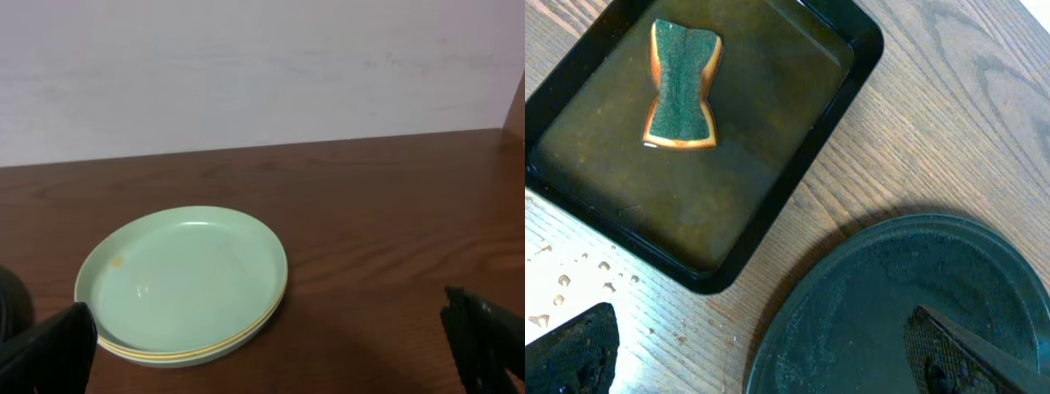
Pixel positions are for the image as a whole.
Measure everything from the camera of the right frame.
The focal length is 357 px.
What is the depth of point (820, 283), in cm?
32.4
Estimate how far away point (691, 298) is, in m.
0.298
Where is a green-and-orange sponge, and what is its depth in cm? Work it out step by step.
Pixel: (683, 85)
Edges: (679, 148), (687, 28)
Span in pixels = √((687 − 679)² + (148 − 28)²) = 120 px
True span ≈ 9.2 cm
Distance from the camera = focal length × true span / span in pixels = 357 × 9.2 / 120 = 27.4 cm
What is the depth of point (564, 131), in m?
0.269
